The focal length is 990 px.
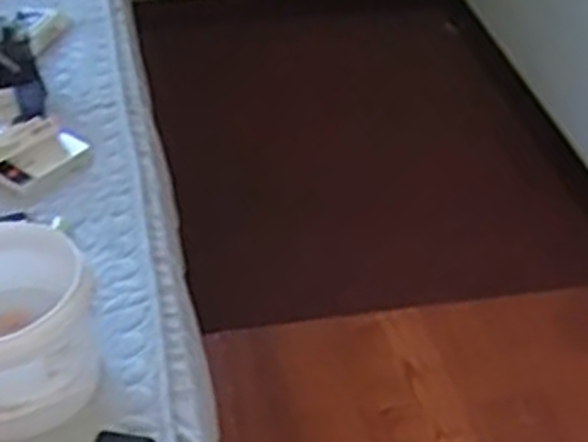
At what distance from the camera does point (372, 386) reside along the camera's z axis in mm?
1671

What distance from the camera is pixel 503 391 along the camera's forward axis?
5.439 feet

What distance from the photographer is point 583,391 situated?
1622 mm

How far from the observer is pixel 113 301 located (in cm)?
119.4

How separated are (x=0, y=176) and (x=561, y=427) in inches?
37.42

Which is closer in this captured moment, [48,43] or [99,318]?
[99,318]

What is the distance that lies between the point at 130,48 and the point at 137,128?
0.242 metres

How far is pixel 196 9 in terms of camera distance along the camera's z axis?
2398mm

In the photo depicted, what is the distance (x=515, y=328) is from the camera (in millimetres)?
1756

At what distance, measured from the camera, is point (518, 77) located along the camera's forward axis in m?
2.508

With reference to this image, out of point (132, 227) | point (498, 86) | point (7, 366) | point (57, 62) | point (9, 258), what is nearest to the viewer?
point (7, 366)

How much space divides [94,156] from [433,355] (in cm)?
69.9

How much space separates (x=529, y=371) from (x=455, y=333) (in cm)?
15.4

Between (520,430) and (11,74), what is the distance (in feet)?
3.226

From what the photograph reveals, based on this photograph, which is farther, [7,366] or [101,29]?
[101,29]

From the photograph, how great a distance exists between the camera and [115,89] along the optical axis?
1554mm

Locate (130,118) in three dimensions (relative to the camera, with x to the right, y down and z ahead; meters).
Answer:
(-0.246, -0.153, 1.501)

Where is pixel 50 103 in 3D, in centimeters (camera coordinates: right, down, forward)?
(-37.6, -18.1, 154.3)

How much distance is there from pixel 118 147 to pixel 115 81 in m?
0.188

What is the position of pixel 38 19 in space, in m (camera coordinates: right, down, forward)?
(-0.428, -0.336, 1.685)

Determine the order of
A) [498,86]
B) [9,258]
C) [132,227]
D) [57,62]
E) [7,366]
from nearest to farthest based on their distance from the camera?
[7,366] → [9,258] → [132,227] → [57,62] → [498,86]

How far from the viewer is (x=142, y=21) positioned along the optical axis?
233.8 centimetres

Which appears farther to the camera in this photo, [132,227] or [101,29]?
[101,29]
